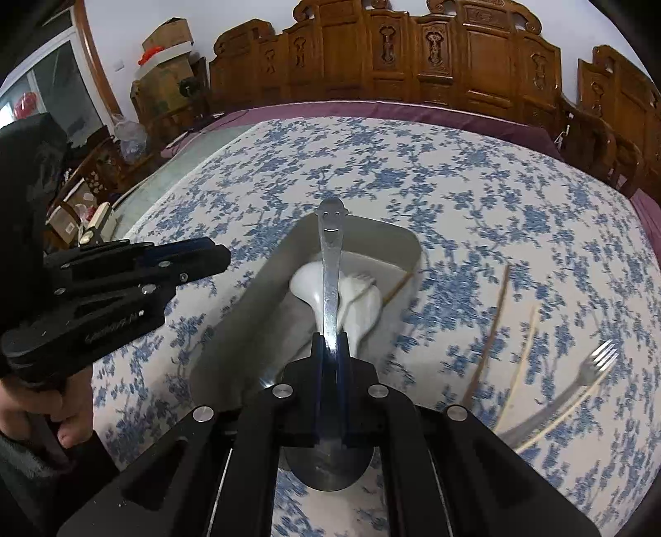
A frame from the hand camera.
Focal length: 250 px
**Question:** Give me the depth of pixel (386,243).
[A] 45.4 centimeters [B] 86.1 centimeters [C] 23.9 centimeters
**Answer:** C

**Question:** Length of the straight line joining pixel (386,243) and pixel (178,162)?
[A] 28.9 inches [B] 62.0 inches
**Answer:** A

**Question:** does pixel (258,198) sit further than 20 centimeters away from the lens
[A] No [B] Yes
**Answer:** B

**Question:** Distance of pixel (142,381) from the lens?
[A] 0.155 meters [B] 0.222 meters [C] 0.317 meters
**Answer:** B

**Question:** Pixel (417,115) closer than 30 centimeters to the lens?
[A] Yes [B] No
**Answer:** B

